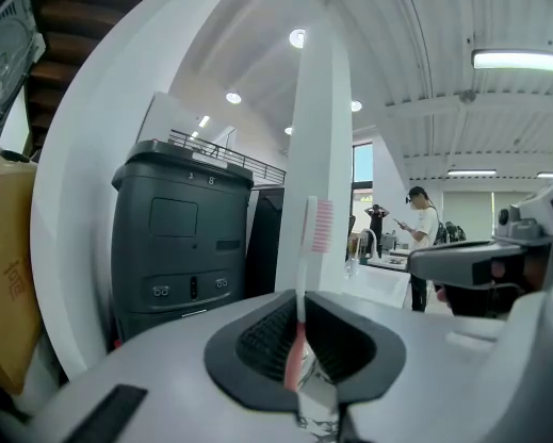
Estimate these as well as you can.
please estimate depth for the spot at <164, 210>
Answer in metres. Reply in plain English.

The camera is separated from the spot at <164, 210> by 0.481 metres.

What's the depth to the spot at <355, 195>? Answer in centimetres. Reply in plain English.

In camera coordinates, the spot at <355, 195> has a depth of 555.2 centimetres.

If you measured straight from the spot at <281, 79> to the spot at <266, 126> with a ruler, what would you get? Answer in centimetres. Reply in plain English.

Taking depth into account, the spot at <281, 79> and the spot at <266, 126> are 250.2 centimetres apart.

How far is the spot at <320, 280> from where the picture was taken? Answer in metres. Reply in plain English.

From where the picture was taken, the spot at <320, 280> is about 0.560 metres away.

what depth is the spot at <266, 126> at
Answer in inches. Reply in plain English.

In this image, the depth of the spot at <266, 126> is roughly 233.0 inches.

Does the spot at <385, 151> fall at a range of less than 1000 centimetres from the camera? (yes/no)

yes

